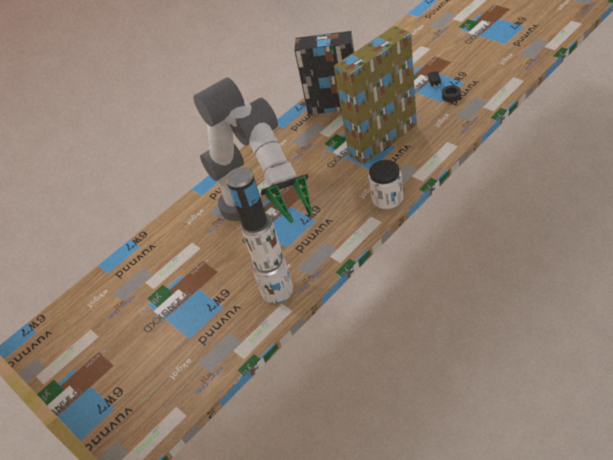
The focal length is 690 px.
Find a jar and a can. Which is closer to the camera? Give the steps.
Jar: at (385, 184), depth ~ 161.2 cm
Can: at (263, 246), depth ~ 140.4 cm
Comparison: 140.4 < 161.2
Closer: can
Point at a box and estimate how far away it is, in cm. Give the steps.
Location: (320, 68)
Edges: (322, 35), (331, 111)
Size in the image = sqrt((331 - 322)**2 + (111 - 35)**2) = 77 px
True size ~ 22.0 cm
Depth = focal length * true size / size in the image = 690 * 22.0 / 77 = 197.1 cm
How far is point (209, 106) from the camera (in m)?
1.36
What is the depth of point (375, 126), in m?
1.75
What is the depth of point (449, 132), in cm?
182.1
